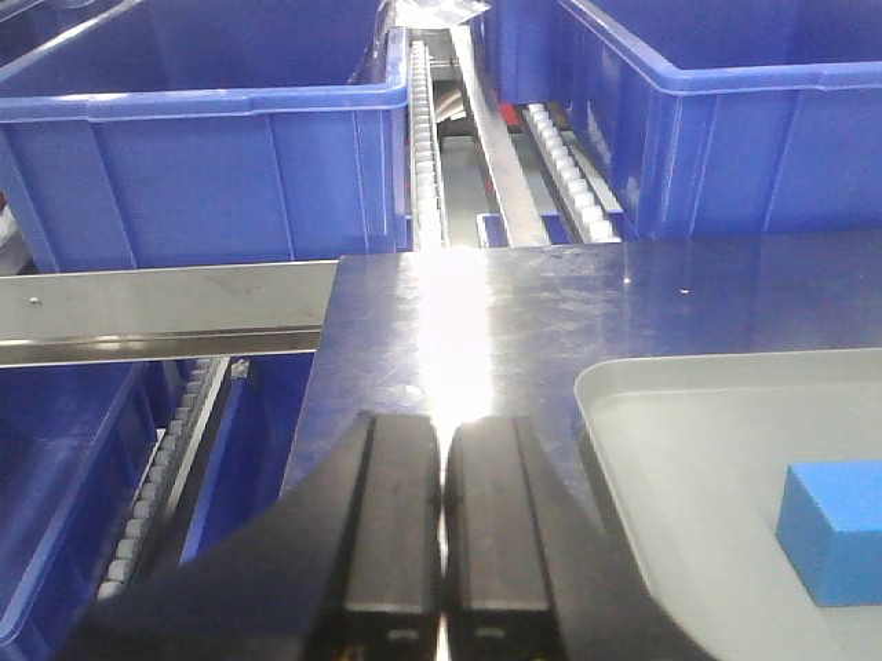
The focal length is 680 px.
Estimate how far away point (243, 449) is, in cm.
104.4
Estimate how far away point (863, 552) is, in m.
0.213
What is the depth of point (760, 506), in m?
0.297
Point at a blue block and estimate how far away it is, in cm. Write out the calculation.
Position in the image: (835, 532)
Edge pixels: (829, 463), (829, 606)
Apparent span = 606 − 463 = 143 px
Actual span ≈ 4.6 cm
Distance = focal length × actual span / apparent span = 680 × 4.6 / 143 = 21.9 cm
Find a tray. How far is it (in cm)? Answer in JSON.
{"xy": [691, 441], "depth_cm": 33.8}
